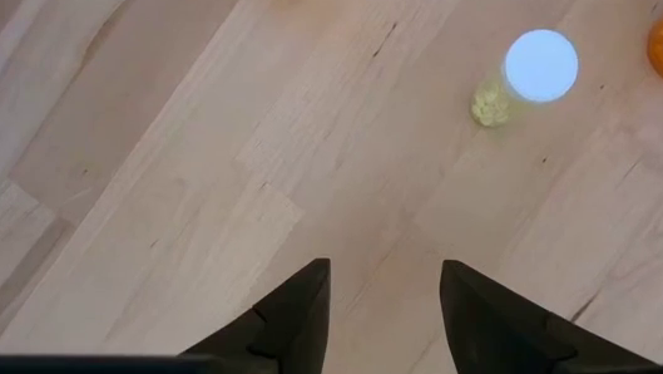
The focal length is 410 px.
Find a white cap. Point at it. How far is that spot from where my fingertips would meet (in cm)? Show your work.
Where the fingertips would meet: pixel (387, 282), depth ≈ 11.0 cm
White cap: pixel (542, 63), depth ≈ 14.7 cm
Ahead = object depth - fingertip depth = 14.7 - 11.0 = 3.7 cm
Right of the fingertips ≈ 6.0 cm
Down from the fingertips ≈ -7.3 cm
Distance = sqrt(ahead^2 + right^2 + down^2) = sqrt(3.7^2 + 6.0^2 + (-7.3)^2) = 10.1 cm
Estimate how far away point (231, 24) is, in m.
0.212
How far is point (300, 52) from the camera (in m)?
0.211
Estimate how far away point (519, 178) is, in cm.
21.0
